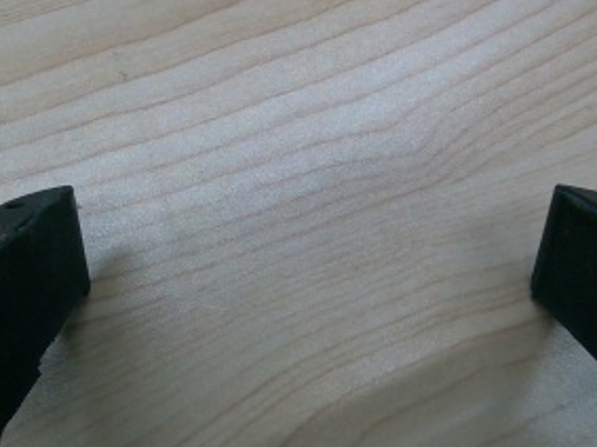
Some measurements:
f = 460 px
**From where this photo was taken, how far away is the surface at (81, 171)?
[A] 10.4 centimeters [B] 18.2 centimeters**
[A]

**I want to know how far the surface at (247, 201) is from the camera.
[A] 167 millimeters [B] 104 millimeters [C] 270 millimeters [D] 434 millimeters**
[B]

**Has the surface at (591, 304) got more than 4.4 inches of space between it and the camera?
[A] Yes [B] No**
[B]

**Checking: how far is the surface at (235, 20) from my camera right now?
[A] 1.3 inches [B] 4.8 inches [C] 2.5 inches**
[B]

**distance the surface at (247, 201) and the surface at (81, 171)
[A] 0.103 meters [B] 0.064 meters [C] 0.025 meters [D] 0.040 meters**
[D]

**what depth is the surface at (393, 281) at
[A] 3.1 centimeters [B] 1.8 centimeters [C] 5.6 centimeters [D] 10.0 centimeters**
[D]

